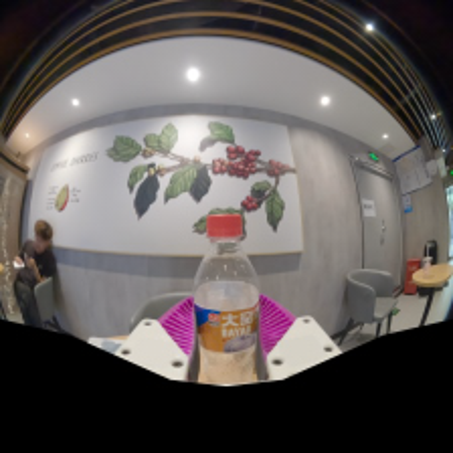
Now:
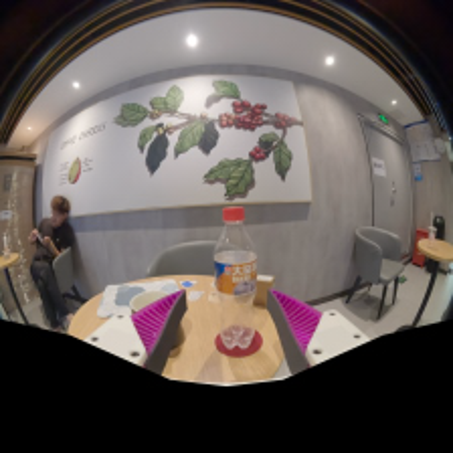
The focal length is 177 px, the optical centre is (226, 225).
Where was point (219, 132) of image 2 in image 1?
[211, 178]
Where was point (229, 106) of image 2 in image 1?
[223, 151]
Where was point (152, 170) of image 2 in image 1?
[140, 213]
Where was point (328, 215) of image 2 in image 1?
[319, 263]
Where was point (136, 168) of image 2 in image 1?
[124, 209]
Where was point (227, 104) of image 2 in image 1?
[221, 148]
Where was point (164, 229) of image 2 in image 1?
[149, 277]
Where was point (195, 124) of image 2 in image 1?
[187, 168]
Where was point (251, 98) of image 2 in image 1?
[246, 143]
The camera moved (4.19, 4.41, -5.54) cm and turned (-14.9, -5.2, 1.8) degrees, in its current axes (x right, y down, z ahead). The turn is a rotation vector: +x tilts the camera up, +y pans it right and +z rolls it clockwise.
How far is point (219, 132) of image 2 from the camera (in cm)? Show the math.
Match in image 1: (211, 178)
Lens distortion: too large to triangulate
Depth ≈ 123.7 cm
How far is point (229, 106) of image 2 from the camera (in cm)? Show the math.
Match in image 1: (223, 151)
Lens distortion: too large to triangulate
Depth ≈ 121.1 cm
